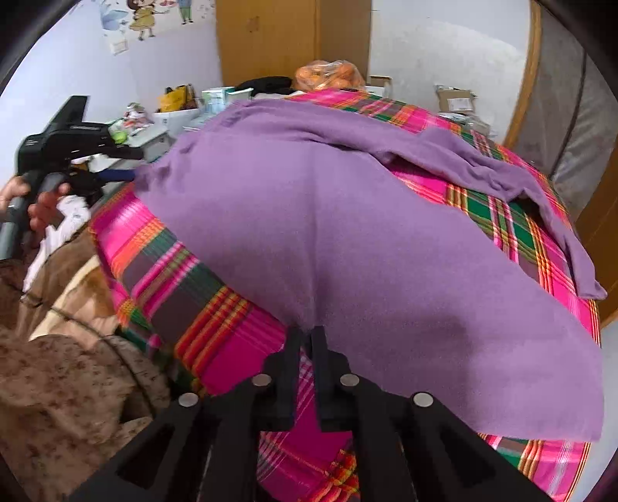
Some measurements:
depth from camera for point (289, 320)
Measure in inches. 6.0 inches
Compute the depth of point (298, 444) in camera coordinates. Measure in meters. 0.108 meters
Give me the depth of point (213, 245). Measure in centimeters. 19.0 centimeters
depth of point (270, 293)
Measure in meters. 0.162 meters
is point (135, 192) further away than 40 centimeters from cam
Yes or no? No
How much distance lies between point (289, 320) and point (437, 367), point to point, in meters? 0.101 meters
